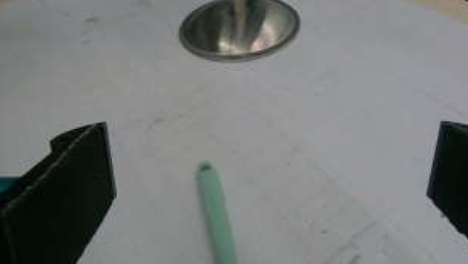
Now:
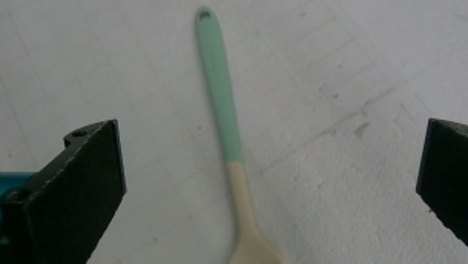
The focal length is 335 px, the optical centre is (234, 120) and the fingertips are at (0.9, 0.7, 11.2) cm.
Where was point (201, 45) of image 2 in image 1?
[203, 192]
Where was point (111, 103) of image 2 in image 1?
[117, 248]
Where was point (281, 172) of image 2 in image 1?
out of view
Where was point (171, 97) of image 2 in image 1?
[174, 240]
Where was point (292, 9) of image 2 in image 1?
[278, 161]
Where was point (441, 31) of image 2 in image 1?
[404, 171]
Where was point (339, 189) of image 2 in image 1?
out of view
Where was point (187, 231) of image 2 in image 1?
out of view
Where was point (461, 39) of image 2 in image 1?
[422, 176]
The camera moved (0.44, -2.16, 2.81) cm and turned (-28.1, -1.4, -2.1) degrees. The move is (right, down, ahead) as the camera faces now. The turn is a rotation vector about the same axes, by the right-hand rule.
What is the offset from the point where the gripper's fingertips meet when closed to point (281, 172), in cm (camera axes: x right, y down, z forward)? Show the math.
In image 1: out of view, so can't triangulate
Depth ≈ 19.3 cm
Right of the camera = (x - centre x) · depth / focal length = (281 - 234) · 19.3 / 335 = 2.7 cm
Down from the camera = (y - centre y) · depth / focal length = (172 - 120) · 19.3 / 335 = 3.0 cm
From the fingertips = (right, down, depth) - fingertips = (2.7, 3.0, 19.3) - (0.9, 0.7, 11.2) = (1.8, 2.3, 8.1) cm
Would closing now pinch that exact spot? no
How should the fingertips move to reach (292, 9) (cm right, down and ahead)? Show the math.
In image 1: (278, 161)
Lens distortion: small
Corrected for the turn = (278, 161) rotated by (28.1, 1.4, 2.1) degrees = (291, -8)
Disparity in y = -8 - 9 = -17 px
Pixels from centre = -8 - 120 = -128 px
Depth = (focal length · move down - pixels from centre · move ahead) / disparity = (335 · (-2.16) - (-128) · 2.81) / (-17) = (-723.6 - (-359.68)) / (-17) = -363.92 / (-17) = 21.4 cm
Right of the camera = (x - centre x) · depth / focal length = (292 - 234) · 21.4 / 335 = 3.7 cm
Down from the camera = (y - centre y) · depth / focal length = (9 - 120) · 21.4 / 335 = -7.1 cm
From the fingertips = (right, down, depth) - fingertips = (3.7, -7.1, 21.4) - (0.9, 0.7, 11.2) = (2.8, -7.8, 10.2) cm
Would closing now pinch that exact spot? no
